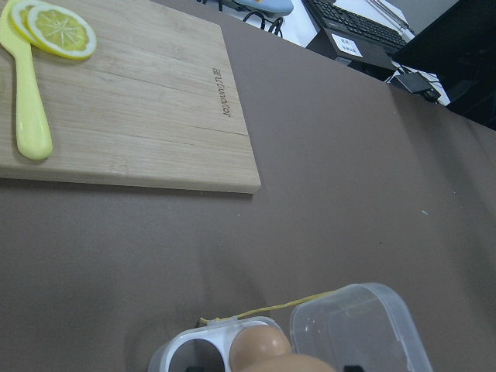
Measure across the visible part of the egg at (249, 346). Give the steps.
True span ~ 4.0 cm
Opposite edges: (229, 354), (283, 335)
Span in the image = sqrt((283 - 229)**2 + (354 - 335)**2) = 57 px
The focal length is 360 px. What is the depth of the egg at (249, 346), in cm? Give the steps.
Depth = focal length * true span / span in the image = 360 * 4.0 / 57 = 25.3 cm
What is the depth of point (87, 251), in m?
0.265
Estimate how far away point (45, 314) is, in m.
0.232
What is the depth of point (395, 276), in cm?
44.5
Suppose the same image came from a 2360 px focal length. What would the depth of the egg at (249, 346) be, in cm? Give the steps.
Depth = focal length * true span / span in the image = 2360 * 4.0 / 57 = 165.6 cm
